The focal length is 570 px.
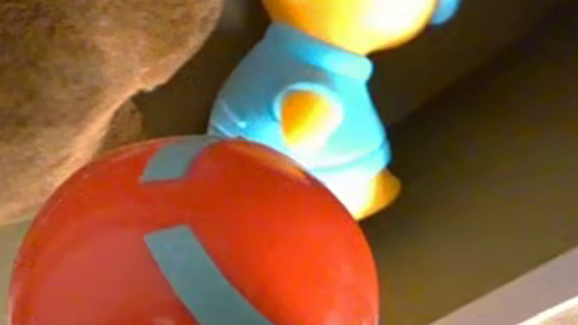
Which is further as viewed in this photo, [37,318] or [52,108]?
[52,108]

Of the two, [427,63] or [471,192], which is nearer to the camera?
[471,192]

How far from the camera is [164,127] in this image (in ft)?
0.704

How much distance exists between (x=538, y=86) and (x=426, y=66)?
0.037 meters

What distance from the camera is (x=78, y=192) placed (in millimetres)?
73

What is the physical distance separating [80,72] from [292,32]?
0.058 meters

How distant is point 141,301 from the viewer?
64 mm

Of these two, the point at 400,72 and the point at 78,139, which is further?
the point at 400,72

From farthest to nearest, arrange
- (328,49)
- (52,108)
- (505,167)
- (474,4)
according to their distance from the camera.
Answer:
(474,4) > (505,167) > (328,49) > (52,108)

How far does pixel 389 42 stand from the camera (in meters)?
0.157

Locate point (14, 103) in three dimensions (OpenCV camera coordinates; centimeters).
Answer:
(-6.3, -1.4, 12.3)

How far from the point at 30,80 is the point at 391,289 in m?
0.118

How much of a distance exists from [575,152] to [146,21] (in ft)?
0.395

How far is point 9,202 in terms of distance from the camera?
0.140 metres

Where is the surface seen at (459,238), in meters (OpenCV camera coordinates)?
(0.048, 0.022, 0.172)

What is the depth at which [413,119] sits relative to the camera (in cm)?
22.2

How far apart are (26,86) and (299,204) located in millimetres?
80

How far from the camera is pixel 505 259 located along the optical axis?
0.158 meters

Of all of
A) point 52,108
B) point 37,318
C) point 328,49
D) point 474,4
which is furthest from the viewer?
point 474,4

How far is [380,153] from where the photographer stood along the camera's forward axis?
16.0 centimetres

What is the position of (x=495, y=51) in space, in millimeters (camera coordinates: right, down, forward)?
(71, -39, 212)

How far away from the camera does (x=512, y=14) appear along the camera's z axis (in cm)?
20.5
